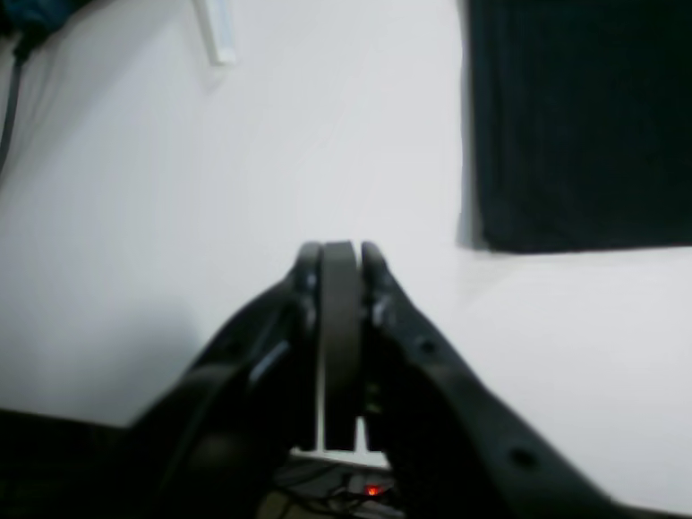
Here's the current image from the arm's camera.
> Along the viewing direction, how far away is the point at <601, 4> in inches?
9.2
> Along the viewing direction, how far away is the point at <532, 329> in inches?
7.6
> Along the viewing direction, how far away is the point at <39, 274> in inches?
12.4
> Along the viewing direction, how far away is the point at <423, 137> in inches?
9.5
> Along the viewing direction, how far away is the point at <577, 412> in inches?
7.0
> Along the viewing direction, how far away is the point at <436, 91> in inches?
9.8
